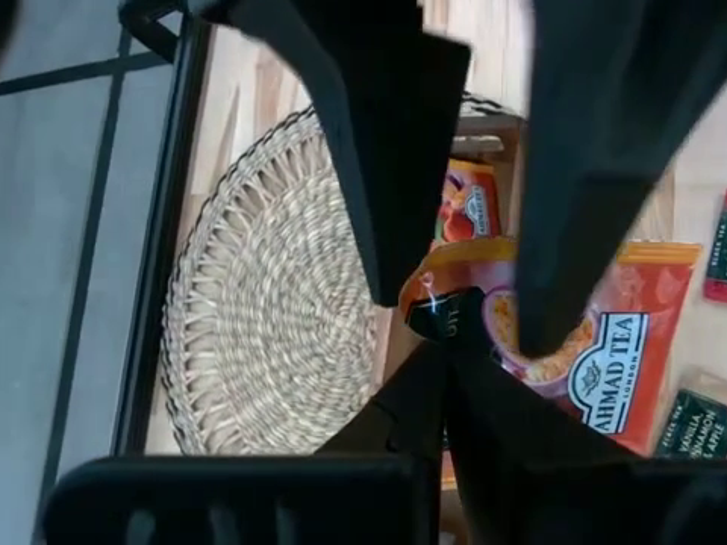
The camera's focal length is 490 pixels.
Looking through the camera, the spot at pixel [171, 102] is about 19.0 inches away.
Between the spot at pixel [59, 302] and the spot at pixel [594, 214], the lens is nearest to the spot at pixel [594, 214].
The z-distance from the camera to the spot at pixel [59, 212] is 81.3 inches.
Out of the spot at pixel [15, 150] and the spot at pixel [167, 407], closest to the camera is the spot at pixel [167, 407].
